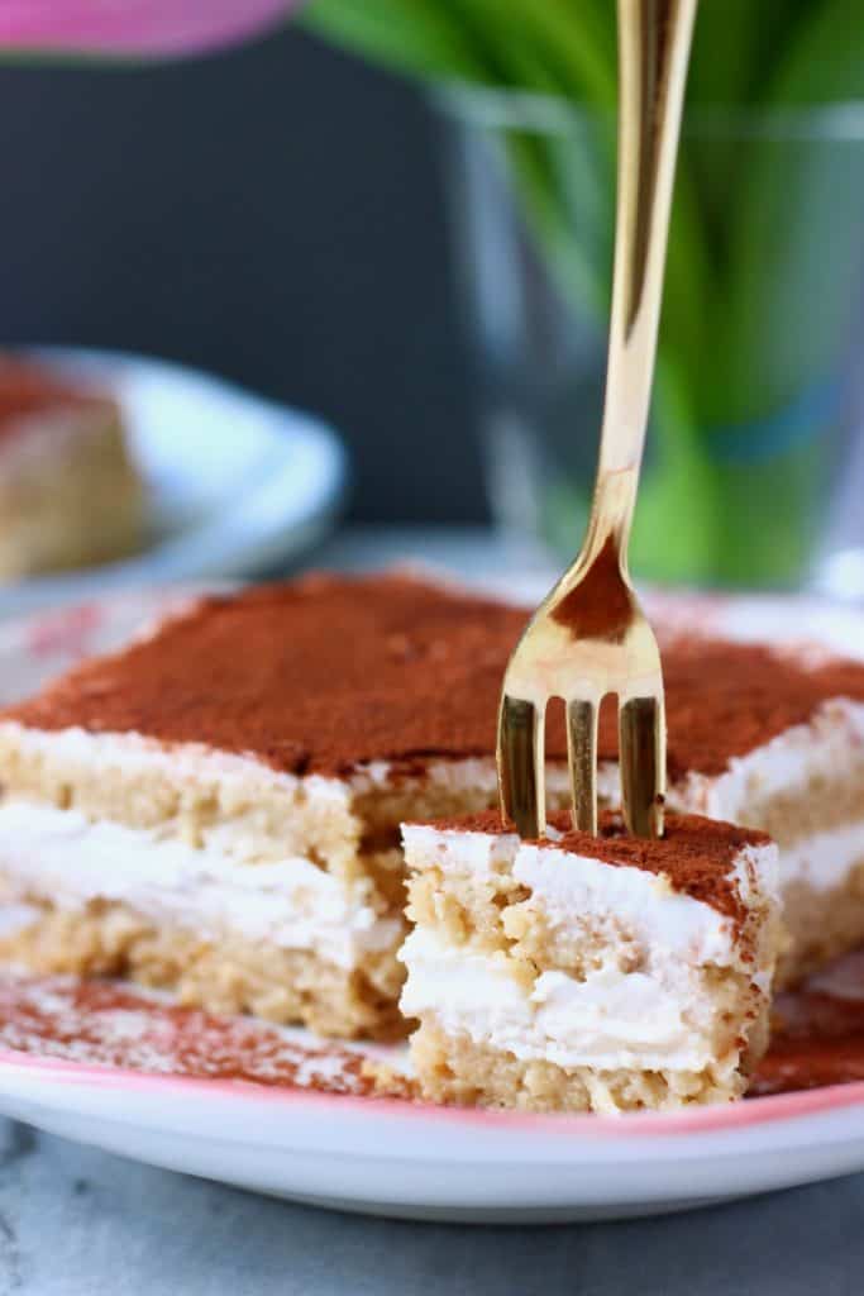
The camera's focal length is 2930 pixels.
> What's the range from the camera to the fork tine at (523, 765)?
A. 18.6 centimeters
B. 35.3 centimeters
B
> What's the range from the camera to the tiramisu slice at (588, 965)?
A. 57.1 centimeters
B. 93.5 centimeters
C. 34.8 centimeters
C
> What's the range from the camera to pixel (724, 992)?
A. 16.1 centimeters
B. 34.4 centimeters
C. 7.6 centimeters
B
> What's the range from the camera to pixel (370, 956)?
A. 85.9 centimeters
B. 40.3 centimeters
B
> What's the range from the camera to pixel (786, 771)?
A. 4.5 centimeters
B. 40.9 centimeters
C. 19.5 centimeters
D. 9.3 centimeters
B
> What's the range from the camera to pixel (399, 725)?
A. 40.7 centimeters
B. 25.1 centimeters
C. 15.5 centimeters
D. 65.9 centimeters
A
